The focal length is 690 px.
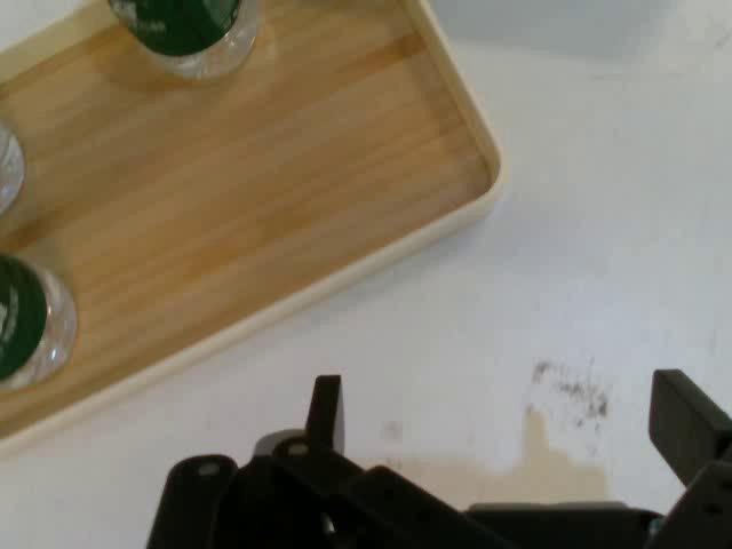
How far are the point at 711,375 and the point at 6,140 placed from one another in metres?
0.356

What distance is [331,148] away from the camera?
0.345m

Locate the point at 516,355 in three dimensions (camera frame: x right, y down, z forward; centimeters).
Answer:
(6.7, 3.7, 31.2)

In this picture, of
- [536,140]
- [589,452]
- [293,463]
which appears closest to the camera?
[293,463]

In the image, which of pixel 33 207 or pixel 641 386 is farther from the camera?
pixel 33 207

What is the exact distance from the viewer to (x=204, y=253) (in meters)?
0.345

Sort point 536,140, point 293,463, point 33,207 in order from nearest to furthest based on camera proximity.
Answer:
1. point 293,463
2. point 536,140
3. point 33,207

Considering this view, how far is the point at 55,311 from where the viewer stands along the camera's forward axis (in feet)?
1.062

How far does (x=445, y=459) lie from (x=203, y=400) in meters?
0.117

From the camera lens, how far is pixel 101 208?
0.358m

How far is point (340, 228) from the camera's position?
13.23 inches

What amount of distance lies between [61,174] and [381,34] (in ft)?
0.595

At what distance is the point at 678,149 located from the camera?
0.318 m

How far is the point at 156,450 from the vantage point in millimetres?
330

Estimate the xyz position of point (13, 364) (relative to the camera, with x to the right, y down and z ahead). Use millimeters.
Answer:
(-155, 40, 306)

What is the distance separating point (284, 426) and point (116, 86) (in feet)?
0.658

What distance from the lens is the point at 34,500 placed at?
1.098 ft

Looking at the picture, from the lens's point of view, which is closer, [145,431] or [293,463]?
[293,463]

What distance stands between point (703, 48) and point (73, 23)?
0.313 m

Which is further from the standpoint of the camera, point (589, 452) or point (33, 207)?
point (33, 207)

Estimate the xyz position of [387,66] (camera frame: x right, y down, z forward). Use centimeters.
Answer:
(1.0, -10.4, 34.8)

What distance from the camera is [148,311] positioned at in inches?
13.51

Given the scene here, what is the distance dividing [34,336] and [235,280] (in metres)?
0.091
